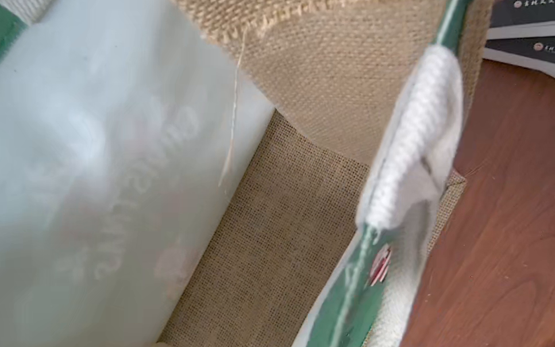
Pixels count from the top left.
Operator: Figure out whether the spot at (51,120) or the spot at (544,43) is nearer the camera.
1. the spot at (544,43)
2. the spot at (51,120)
Robot: 2.
Operator: Estimate the camera's range to the spot at (6,231).
1. 139 millimetres
2. 202 millimetres
3. 96 millimetres
4. 67 millimetres
Robot: 2.
Operator: please estimate depth for the spot at (72,236)
1. 226 millimetres
2. 129 millimetres
Robot: 1.
Operator: What depth would a depth sensor at the camera report for the spot at (546,303)?
1. 493 millimetres
2. 247 millimetres
Robot: 2.
Operator: Tell me how far into the scene the spot at (232,247) sits, measured from the camera.
1. 327 millimetres
2. 504 millimetres
Robot: 1.
Operator: distance from camera to the spot at (111,200)?
1. 115 millimetres
2. 235 millimetres
Robot: 2.
Operator: Calculate the distance from the spot at (544,43) to the spot at (111,200).
1. 199 millimetres
2. 130 millimetres
3. 305 millimetres
4. 84 millimetres
Robot: 3.
